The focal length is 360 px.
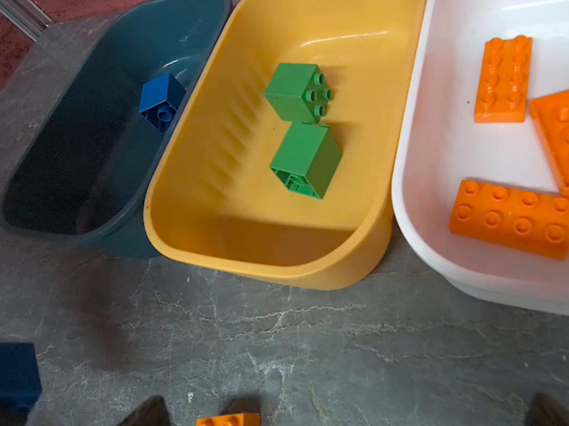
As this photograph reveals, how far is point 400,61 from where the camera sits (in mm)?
290

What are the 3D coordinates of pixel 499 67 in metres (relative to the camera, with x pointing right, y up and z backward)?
(0.151, 0.096, -0.234)

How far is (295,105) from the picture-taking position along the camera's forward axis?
0.293 metres

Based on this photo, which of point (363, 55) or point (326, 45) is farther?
point (326, 45)

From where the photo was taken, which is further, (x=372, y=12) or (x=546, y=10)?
(x=372, y=12)

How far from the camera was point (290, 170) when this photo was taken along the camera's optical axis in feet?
0.826

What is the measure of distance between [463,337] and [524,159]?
11.1cm

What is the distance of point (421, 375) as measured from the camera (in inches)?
7.57

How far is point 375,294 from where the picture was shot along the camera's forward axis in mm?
224

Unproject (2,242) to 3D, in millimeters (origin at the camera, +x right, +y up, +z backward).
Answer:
(-292, -29, -441)

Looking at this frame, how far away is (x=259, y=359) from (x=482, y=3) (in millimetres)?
293

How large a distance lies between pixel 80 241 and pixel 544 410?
271 millimetres

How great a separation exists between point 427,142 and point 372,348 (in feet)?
0.391

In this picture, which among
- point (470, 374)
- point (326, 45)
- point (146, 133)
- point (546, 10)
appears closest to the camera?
point (470, 374)

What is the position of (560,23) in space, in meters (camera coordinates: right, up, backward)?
(0.201, 0.130, -0.236)

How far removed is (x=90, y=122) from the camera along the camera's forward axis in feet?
1.297

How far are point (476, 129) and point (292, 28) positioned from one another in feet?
0.636

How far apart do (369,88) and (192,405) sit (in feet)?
0.831

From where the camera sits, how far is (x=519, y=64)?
0.224 m

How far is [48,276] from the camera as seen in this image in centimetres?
38.0

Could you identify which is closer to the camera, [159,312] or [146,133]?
[159,312]

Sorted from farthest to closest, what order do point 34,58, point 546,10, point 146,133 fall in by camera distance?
point 34,58 > point 146,133 > point 546,10

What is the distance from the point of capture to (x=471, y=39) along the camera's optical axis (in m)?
0.264
